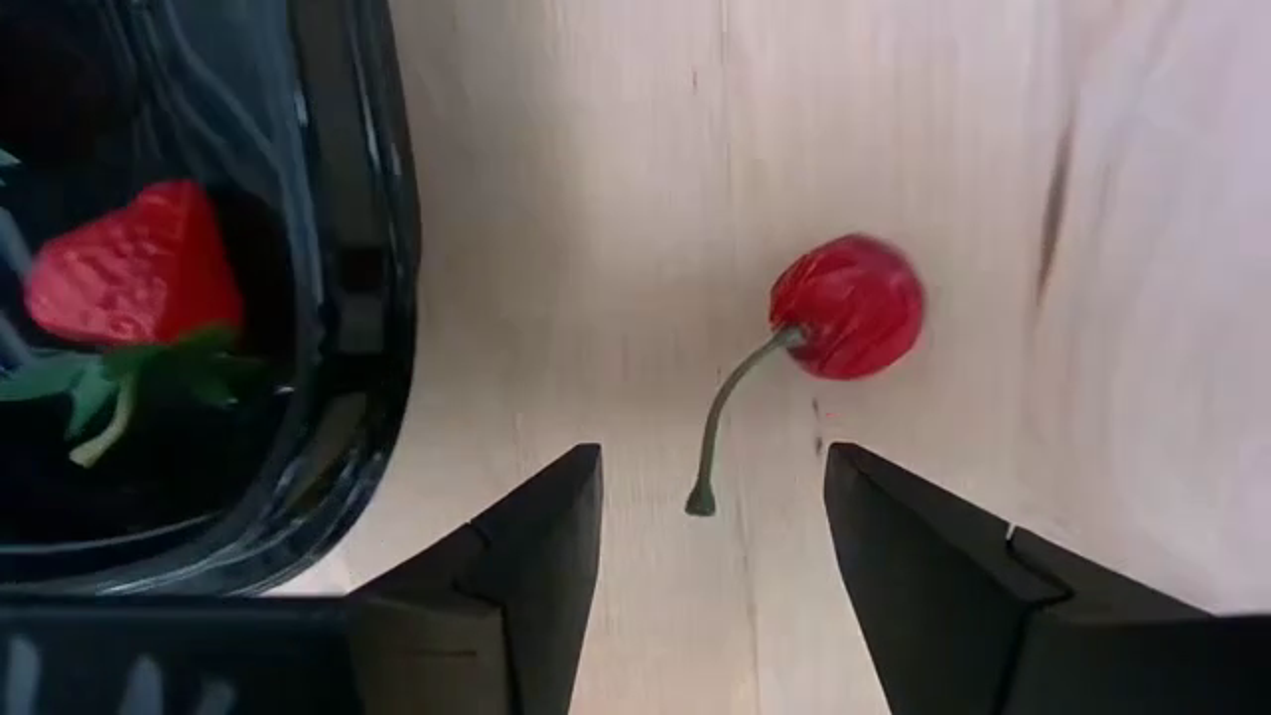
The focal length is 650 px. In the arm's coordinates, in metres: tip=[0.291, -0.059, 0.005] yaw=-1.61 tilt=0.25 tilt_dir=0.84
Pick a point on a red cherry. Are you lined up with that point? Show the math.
Red cherry: at (848, 308)
Going straight down, the gripper lands at: (706, 456)
Error right in the picture ≈ 0.023 m
Error up in the picture ≈ 0.029 m
Picture right, in the arm's axes = (cos(yaw), sin(yaw)) = (cos(-1.61), sin(-1.61)) = (-0.039, -0.999)
Picture up, in the arm's axes = (-sin(yaw), cos(yaw)) = (0.999, -0.039)
Move = error right × picture right + error up × picture up = 0.023 × (-0.039, -0.999) + 0.029 × (0.999, -0.039) = (0.028, -0.024) m
Goal = tip + move = (0.291, -0.059) + (0.028, -0.024) = (0.319, -0.083) m
Length of the move = √(0.028² + (-0.024)²) = 0.037 m
Lined up (within 0.02 m)? 0.037 ≥ 0.02, so no
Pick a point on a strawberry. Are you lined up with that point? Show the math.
Strawberry: at (138, 263)
Going straight down, the gripper lands at: (706, 456)
Error right in the picture ≈ -0.095 m
Error up in the picture ≈ 0.036 m
Picture right, in the arm's axes = (cos(yaw), sin(yaw)) = (cos(-1.61), sin(-1.61)) = (-0.039, -0.999)
Picture up, in the arm's axes = (-sin(yaw), cos(yaw)) = (0.999, -0.039)
Move = error right × picture right + error up × picture up = -0.095 × (-0.039, -0.999) + 0.036 × (0.999, -0.039) = (0.040, 0.094) m
Goal = tip + move = (0.291, -0.059) + (0.040, 0.094) = (0.331, 0.035) m
Length of the move = √(0.040² + 0.094²) = 0.102 m
Lined up (within 0.02 m)? 0.102 ≥ 0.02, so no
